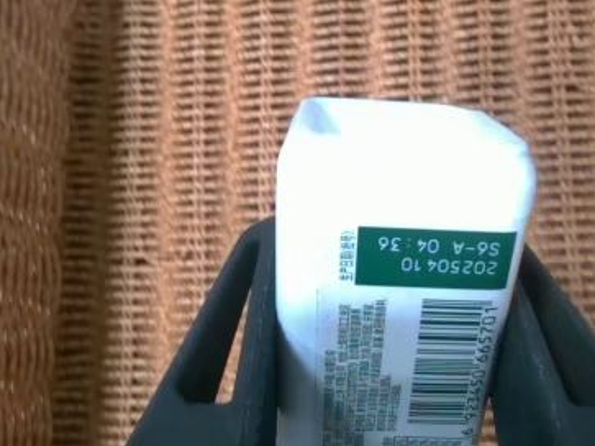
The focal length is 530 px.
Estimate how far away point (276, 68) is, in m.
0.22
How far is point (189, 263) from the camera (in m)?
0.22
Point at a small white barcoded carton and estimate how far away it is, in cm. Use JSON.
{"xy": [404, 191], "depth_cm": 8.9}
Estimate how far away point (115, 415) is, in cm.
21.4
